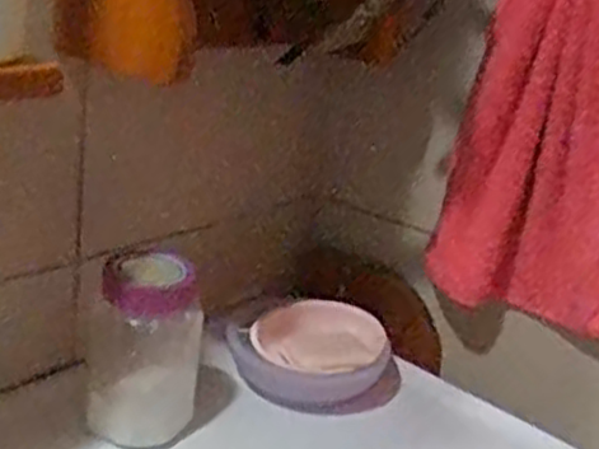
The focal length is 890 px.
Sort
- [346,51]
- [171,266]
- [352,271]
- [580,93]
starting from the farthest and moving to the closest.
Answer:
[352,271], [346,51], [580,93], [171,266]

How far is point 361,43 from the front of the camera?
0.736 m

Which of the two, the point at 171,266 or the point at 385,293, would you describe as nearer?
the point at 171,266

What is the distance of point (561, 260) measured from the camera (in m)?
0.700

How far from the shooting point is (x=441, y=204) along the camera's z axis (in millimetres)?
757

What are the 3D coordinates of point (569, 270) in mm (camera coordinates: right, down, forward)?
(210, 36, 698)

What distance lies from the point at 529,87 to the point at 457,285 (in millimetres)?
189

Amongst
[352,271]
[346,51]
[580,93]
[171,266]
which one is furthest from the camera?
[352,271]

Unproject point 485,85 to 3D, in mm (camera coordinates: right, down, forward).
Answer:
(144, -108, 693)

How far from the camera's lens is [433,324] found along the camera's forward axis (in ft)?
2.634

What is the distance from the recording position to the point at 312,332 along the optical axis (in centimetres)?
71.1

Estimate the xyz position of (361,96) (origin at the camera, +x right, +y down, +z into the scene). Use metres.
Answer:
(0.053, -0.109, 0.756)

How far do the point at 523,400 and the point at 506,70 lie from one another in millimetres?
287

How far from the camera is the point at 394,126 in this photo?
753 millimetres

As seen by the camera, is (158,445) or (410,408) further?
(410,408)

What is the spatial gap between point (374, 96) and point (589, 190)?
19.3 cm

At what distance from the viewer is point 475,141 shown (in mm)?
717

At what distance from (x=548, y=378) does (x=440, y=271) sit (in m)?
0.126

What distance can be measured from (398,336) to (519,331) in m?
0.120

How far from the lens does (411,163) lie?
0.760 m

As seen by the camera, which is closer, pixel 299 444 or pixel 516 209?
pixel 299 444

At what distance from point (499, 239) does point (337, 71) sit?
0.195 meters

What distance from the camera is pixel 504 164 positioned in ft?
2.325
